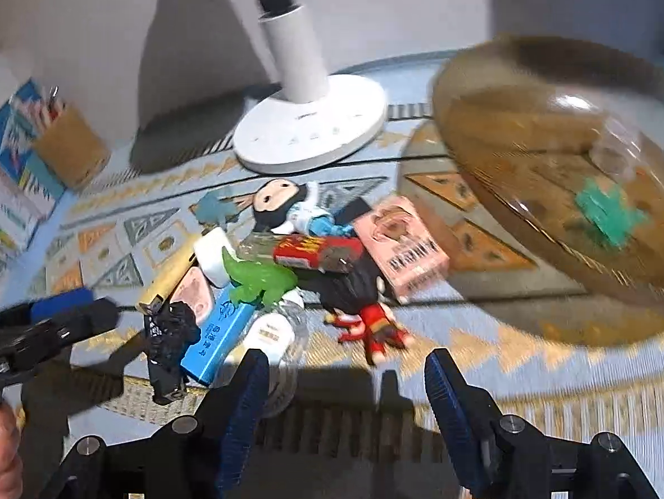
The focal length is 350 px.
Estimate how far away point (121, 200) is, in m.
0.358
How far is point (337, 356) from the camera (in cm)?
19.0
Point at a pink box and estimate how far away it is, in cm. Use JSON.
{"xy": [410, 252], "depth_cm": 19.3}
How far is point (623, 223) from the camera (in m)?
0.172
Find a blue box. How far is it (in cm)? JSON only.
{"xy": [222, 336], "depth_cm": 20.1}
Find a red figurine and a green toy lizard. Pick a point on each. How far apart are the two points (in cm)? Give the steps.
Red figurine: pixel (374, 325), depth ≈ 17.8 cm
Green toy lizard: pixel (259, 283), depth ≈ 20.1 cm
Difference in the image plane ≈ 6.9 cm
Depth difference = 20.1 - 17.8 = 2.3 cm
Distance = √(difference in the image plane² + depth difference²) = √(6.9² + 2.3²) = 7.3 cm
